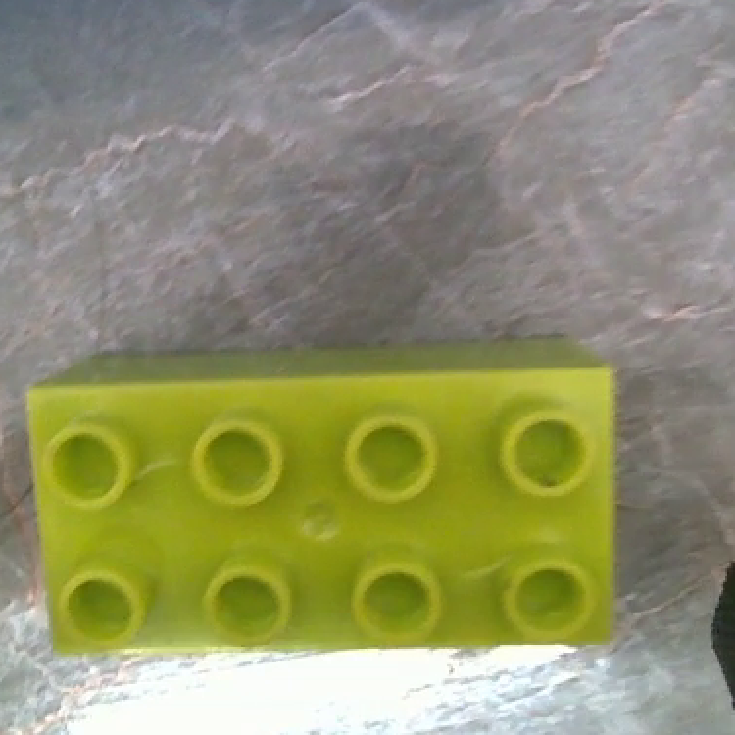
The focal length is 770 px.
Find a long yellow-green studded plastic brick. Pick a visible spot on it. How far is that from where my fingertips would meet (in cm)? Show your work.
Where the fingertips would meet: pixel (346, 597), depth: about 9.3 cm
Long yellow-green studded plastic brick: pixel (359, 496), depth: about 8.3 cm
Forward = object depth - fingertip depth = 8.3 - 9.3 = -1.0 cm
Right of the fingertips: about 0.1 cm
Down from the fingertips: about -1.5 cm
Straight-line distance = sqrt(forward^2 + right^2 + down^2) = sqrt((-1.0)^2 + 0.1^2 + (-1.5)^2) = 1.8 cm
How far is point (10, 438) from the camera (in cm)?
10.5
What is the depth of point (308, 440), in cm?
8.3
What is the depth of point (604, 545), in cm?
8.2
